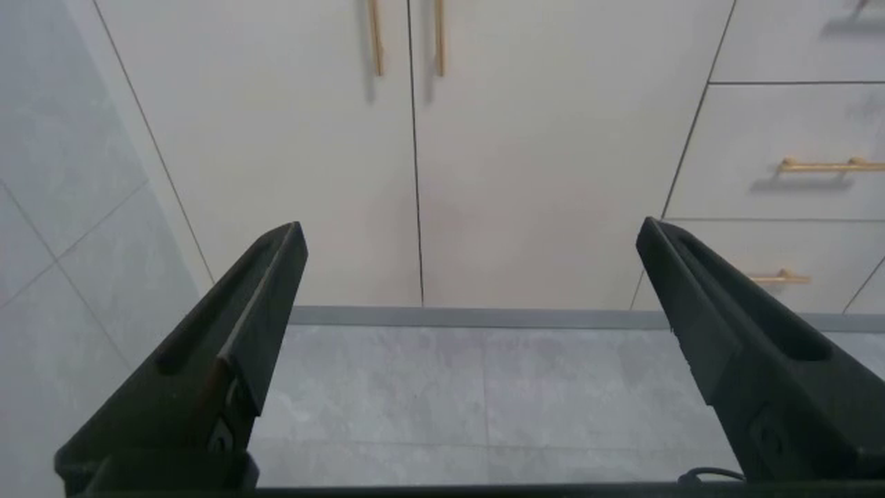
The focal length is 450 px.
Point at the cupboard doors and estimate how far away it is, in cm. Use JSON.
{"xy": [555, 139], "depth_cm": 68.9}
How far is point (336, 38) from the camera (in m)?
0.595
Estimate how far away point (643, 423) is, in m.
0.877
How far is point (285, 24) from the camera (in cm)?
58.4
